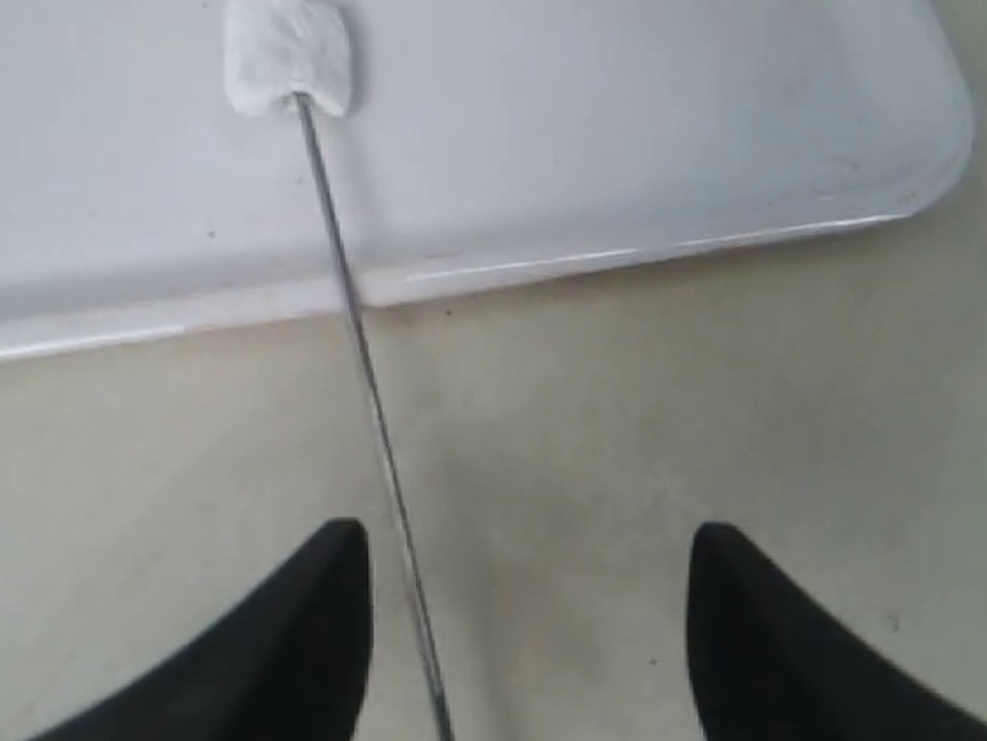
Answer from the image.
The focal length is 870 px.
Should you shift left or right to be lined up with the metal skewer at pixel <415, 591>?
left
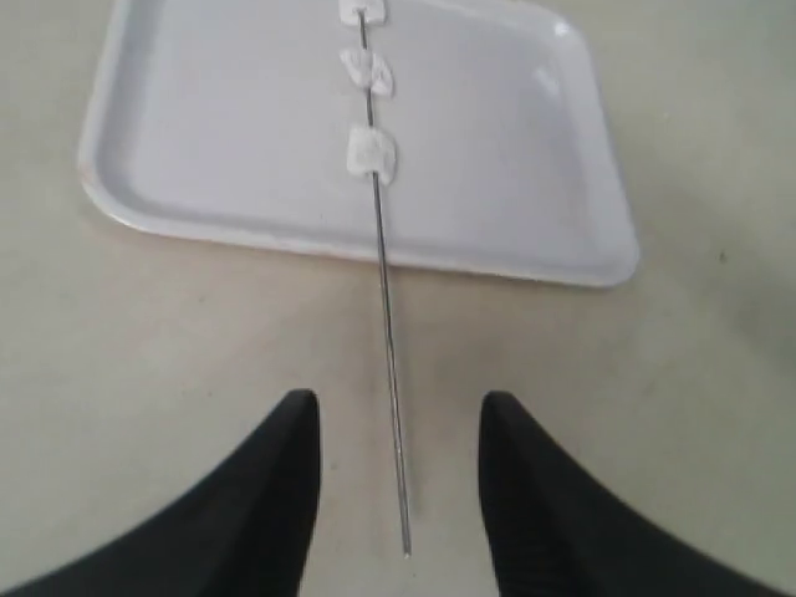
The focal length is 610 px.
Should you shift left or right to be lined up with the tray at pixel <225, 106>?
left
